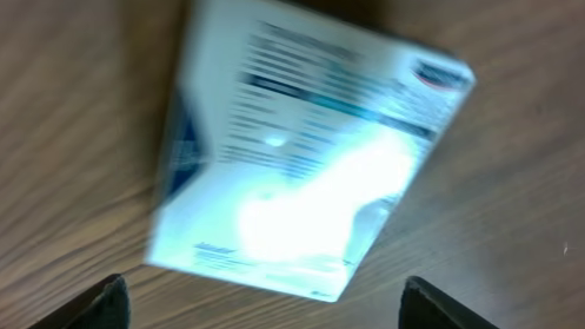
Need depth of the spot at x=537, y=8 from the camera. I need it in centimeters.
12.8 cm.

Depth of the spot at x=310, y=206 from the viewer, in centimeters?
13.9 cm.

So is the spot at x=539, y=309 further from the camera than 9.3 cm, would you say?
Yes.

